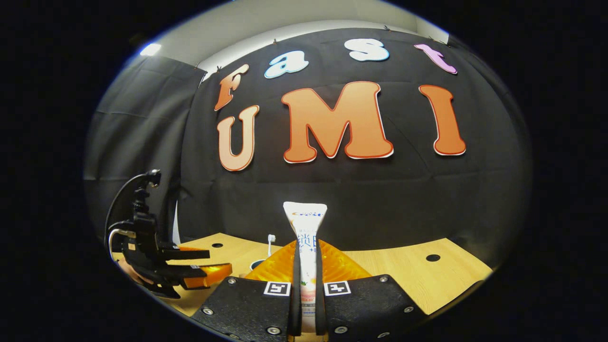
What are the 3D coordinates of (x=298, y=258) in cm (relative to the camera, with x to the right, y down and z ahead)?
(-0.6, 7.3, 10.2)

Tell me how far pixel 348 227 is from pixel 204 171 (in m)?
0.742

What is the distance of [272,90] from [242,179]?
44.6 cm

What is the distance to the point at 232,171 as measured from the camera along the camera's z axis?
619mm

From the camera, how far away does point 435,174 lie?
334 millimetres

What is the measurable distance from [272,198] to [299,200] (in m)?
0.109

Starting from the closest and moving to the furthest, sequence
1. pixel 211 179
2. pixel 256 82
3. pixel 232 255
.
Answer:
pixel 232 255 → pixel 256 82 → pixel 211 179

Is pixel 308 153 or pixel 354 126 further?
pixel 308 153

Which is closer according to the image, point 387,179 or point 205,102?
point 387,179

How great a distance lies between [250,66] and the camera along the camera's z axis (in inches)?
24.35

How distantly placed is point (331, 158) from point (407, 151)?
235mm

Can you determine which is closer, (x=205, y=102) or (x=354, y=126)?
(x=354, y=126)

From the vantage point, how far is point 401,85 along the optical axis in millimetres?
342

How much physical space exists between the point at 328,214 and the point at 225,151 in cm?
55.4

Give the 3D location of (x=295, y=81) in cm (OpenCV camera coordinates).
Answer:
(-4.0, -42.4, 49.9)

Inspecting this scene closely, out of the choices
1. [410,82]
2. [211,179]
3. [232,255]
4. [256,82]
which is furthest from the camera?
[211,179]

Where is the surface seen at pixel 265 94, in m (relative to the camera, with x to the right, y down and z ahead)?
(-0.172, -0.395, 0.553)

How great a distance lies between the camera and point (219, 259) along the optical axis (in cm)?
39.8

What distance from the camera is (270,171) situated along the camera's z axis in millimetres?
540

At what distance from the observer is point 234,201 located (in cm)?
61.8

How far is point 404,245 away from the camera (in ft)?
1.287

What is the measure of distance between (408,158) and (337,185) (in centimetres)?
23.7

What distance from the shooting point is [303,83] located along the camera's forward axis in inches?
19.07
